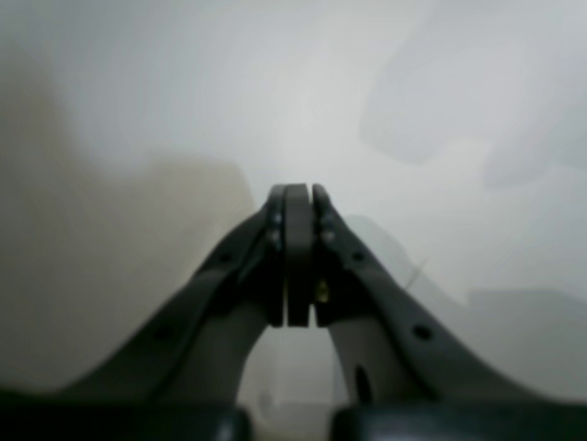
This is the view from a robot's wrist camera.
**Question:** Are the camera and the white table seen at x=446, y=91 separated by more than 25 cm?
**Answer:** No.

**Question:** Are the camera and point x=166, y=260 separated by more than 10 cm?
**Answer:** Yes.

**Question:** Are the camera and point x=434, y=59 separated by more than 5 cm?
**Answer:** Yes.

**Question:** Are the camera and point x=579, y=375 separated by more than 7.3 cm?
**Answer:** Yes.

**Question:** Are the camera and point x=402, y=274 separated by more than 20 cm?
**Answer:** No.

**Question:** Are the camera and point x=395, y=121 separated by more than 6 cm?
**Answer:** Yes.

